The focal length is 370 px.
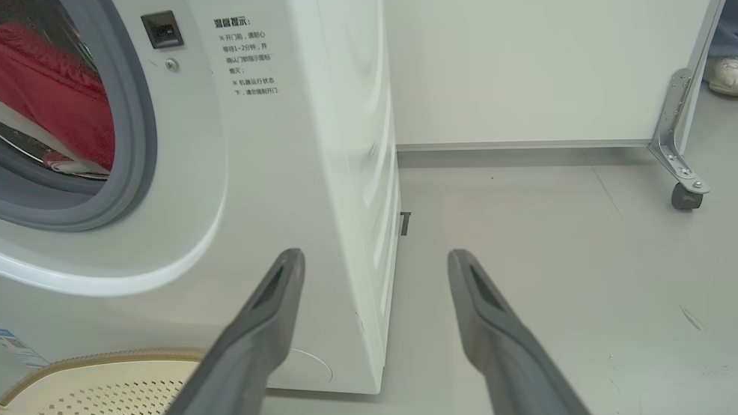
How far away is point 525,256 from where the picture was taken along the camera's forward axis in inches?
27.07

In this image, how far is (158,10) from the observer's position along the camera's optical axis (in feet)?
0.782

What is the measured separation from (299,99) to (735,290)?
73.5 centimetres

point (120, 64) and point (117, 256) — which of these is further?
point (117, 256)

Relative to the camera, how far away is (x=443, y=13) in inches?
28.94

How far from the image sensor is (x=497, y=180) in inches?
35.74

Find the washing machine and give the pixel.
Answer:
(272, 144)

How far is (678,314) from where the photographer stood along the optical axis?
0.545 m

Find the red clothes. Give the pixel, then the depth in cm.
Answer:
(40,85), 34.6 cm

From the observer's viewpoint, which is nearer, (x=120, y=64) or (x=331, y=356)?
(x=120, y=64)

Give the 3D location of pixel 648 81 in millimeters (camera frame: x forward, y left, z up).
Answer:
(756, -546, 246)

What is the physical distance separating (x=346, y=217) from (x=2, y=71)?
13.33 inches

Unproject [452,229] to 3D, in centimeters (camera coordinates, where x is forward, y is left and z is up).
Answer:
(77.5, -17.2, -4.6)

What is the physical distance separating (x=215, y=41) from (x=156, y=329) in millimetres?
346

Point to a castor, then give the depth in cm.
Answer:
[684, 198], 72.1 cm

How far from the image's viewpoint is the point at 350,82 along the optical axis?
1.147 feet

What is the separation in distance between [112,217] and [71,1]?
182 millimetres

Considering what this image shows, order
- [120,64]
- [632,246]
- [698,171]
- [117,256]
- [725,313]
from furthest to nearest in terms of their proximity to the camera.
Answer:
[698,171], [632,246], [725,313], [117,256], [120,64]

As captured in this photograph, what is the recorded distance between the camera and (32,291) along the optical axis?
40.2 cm

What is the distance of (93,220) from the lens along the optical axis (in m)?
0.345
